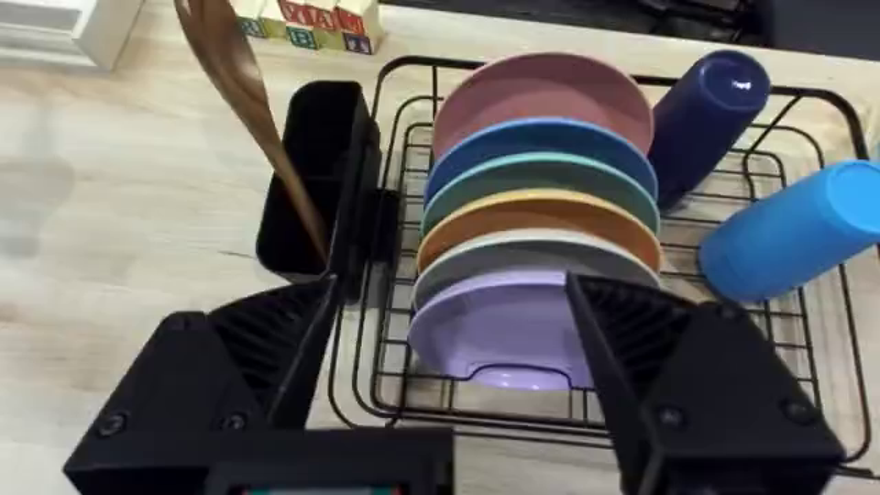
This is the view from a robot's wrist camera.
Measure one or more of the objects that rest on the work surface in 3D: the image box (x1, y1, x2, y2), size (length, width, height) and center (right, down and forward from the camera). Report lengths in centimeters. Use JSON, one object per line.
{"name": "wooden alphabet block", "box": [342, 33, 373, 55], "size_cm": [2.6, 0.8, 2.2], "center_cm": [-8.8, -21.6, 53.8]}
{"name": "wooden alphabet block", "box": [287, 25, 319, 50], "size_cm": [3.0, 1.2, 2.2], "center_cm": [-14.6, -22.4, 54.1]}
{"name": "wooden alphabet block", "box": [314, 28, 346, 51], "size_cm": [3.4, 1.2, 2.2], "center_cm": [-11.8, -22.1, 54.0]}

